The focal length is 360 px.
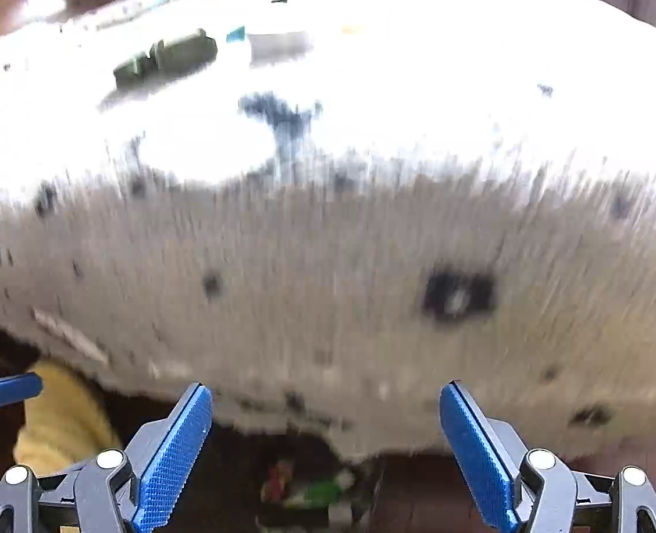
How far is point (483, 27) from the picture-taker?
247 mm

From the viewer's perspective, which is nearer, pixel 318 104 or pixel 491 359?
pixel 491 359

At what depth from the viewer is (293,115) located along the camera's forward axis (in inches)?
6.02

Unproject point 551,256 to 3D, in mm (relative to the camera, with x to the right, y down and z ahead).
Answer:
(81, -5, 112)

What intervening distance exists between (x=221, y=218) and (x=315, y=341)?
66 millimetres

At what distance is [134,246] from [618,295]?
214 mm

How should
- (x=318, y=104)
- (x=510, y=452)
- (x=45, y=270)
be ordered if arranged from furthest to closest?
(x=45, y=270), (x=318, y=104), (x=510, y=452)

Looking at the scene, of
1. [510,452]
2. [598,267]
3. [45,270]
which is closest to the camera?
[510,452]

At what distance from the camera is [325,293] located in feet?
0.455

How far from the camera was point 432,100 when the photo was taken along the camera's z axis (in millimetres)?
145

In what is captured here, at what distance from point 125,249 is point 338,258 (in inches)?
4.25

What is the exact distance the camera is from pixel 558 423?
15.2cm

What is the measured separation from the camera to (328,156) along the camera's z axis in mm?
136

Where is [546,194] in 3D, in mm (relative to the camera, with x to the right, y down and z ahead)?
(79, -28, 112)

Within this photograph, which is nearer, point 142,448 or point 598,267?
point 142,448

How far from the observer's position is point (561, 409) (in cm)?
14.4

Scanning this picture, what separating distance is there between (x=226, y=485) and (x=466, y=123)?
0.533 metres

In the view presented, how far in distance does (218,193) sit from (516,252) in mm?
118

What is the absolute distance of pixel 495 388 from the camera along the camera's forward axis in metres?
0.145

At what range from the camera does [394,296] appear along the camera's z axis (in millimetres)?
132

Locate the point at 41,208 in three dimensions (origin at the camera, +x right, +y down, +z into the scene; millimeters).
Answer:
(-186, -43, 177)

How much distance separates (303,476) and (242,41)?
1.743ft

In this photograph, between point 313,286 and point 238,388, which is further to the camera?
point 238,388
